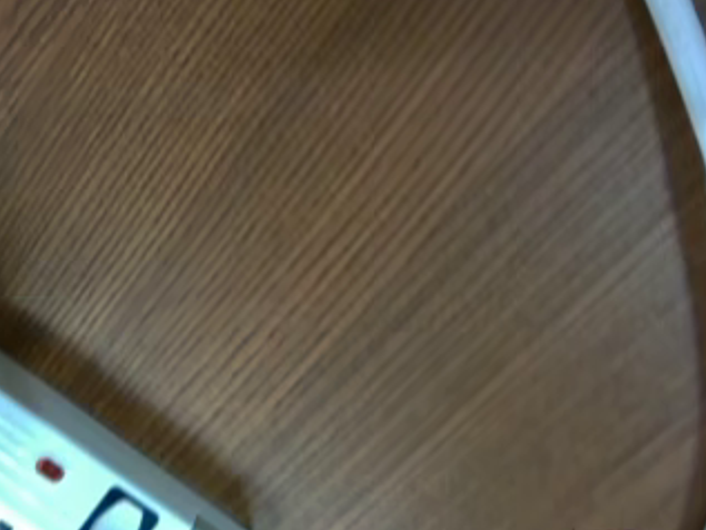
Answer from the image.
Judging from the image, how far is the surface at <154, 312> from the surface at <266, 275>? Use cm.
approx 3.2cm

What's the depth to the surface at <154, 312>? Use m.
It's about 0.188m away.

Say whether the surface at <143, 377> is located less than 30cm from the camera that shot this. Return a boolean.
true

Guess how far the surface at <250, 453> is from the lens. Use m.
Looks like 0.201m.

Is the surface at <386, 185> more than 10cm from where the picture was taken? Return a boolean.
true

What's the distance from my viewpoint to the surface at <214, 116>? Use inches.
About 7.1in from the camera.

